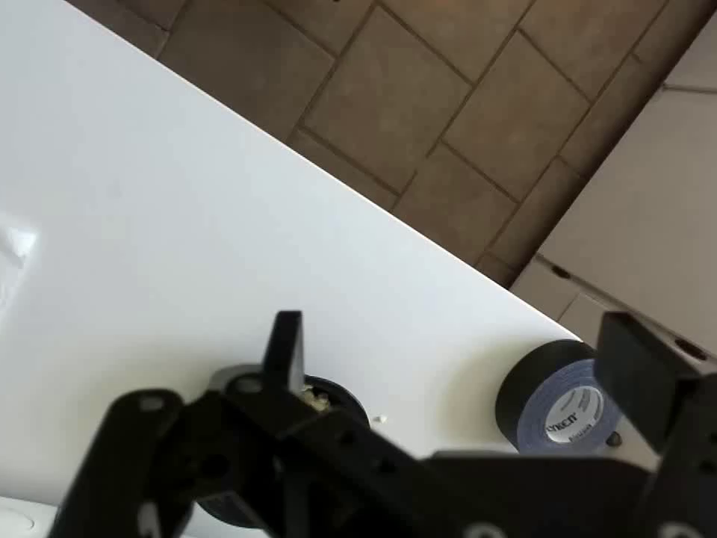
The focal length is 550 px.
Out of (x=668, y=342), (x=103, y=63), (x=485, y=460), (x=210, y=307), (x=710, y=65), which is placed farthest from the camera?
(x=710, y=65)

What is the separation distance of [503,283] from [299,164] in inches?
45.64

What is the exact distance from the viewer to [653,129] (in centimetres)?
137.5

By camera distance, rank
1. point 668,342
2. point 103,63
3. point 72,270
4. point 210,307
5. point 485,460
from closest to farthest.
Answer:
point 485,460, point 103,63, point 72,270, point 210,307, point 668,342

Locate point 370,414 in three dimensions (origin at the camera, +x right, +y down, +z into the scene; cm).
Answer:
(1.4, 16.4, 61.8)

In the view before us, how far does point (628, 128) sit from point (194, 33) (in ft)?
3.661

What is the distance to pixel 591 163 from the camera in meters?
1.481

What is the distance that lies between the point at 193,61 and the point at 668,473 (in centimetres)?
117.1

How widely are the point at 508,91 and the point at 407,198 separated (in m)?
0.352

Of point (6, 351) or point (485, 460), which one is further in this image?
point (6, 351)

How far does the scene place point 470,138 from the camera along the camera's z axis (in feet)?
4.419

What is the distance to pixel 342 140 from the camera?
1248 mm

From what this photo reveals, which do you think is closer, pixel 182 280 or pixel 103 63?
pixel 103 63

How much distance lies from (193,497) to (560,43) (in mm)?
1447

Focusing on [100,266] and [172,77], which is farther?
[100,266]

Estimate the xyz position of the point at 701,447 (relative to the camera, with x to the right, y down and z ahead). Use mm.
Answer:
(55, 29, 90)

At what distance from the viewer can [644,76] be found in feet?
4.697

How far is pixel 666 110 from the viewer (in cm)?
136.9

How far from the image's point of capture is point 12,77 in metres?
0.398

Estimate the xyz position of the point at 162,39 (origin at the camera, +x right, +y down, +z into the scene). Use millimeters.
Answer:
(-384, -449, 1066)

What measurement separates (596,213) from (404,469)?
144.9 centimetres

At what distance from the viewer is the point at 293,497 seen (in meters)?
0.097

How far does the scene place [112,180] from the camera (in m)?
0.445
